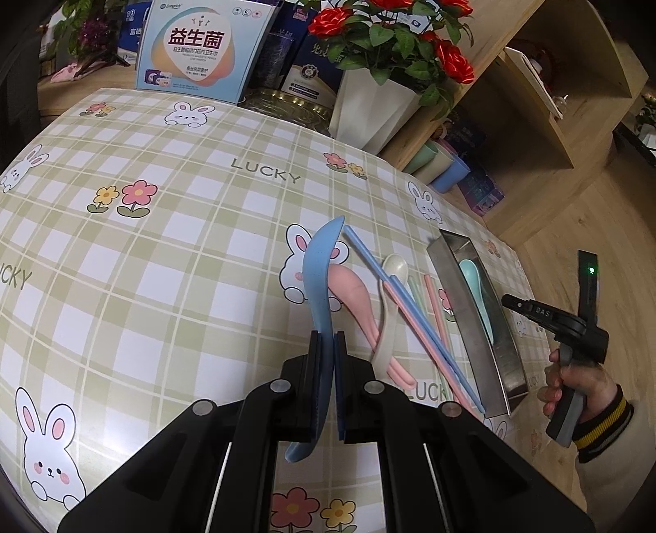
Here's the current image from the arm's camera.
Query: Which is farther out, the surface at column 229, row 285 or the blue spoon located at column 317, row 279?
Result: The surface at column 229, row 285.
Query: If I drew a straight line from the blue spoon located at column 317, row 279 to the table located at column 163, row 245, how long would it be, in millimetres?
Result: 154 mm.
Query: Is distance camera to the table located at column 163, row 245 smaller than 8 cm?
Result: No.
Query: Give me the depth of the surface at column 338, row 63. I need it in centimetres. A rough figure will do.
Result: 30 cm.
